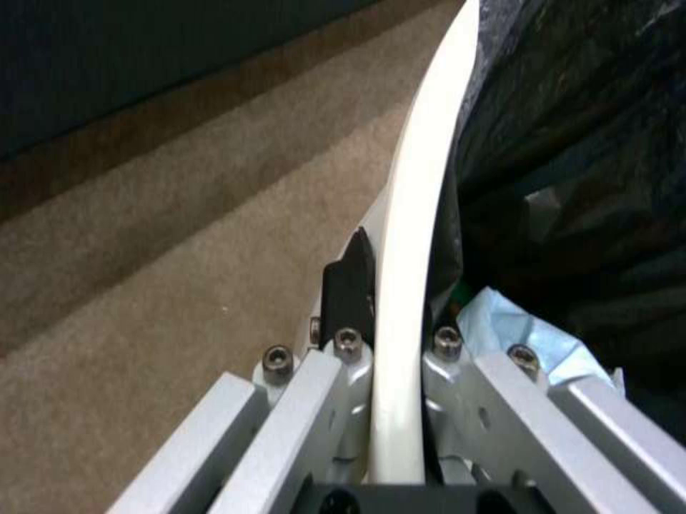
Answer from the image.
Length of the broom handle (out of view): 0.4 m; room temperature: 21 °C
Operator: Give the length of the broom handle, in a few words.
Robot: 0.4 m
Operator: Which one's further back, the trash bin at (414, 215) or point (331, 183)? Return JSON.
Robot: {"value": "point (331, 183)"}
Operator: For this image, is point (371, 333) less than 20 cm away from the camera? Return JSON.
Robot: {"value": true}
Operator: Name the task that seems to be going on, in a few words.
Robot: Possibly handling a bin lined with a bag
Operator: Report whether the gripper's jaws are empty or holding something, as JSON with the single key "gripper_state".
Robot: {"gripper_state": "holding something"}
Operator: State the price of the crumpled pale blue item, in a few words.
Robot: Can't tell from the photo
